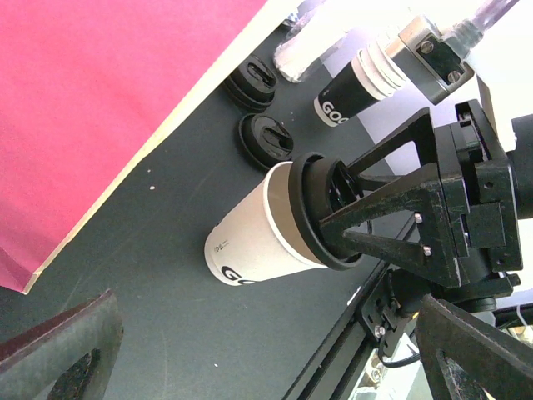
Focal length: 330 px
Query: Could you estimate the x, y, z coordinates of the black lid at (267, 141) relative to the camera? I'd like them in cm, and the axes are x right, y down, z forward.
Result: (0.0, -7.6, 40.7)
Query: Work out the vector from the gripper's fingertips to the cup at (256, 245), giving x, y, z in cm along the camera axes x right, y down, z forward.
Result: (-0.9, -0.2, 14.2)
